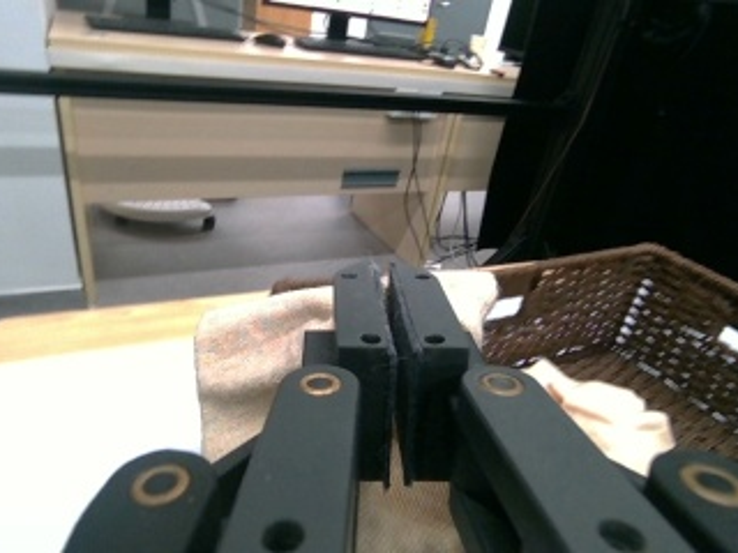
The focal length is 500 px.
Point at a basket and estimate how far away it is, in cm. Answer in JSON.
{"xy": [693, 312], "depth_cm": 43.8}
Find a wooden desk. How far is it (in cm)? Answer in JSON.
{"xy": [280, 139], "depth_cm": 152.5}
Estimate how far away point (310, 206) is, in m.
2.441
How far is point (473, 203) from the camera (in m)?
2.010
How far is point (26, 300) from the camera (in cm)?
144.6
